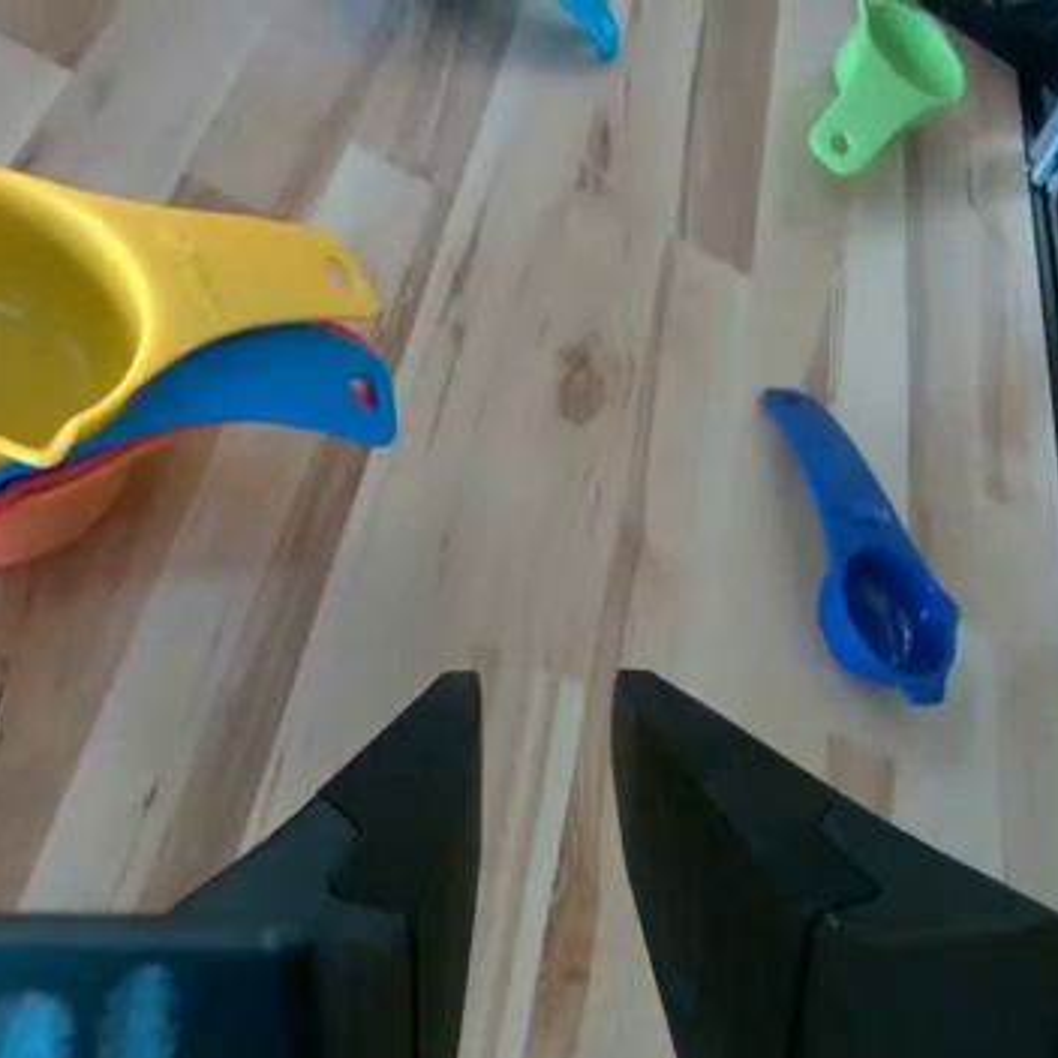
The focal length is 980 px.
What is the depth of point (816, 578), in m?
0.366
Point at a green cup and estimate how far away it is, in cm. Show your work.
Location: (900, 70)
Endpoints: (837, 76), (936, 111)
Size in the image = sqrt((936 - 837)^2 + (111 - 76)^2) = 105 px
Physical size: about 5.2 cm
Depth = focal length * physical size / size in the image = 980 * 5.2 / 105 = 48.5 cm
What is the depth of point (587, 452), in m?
0.343
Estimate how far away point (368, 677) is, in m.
0.278
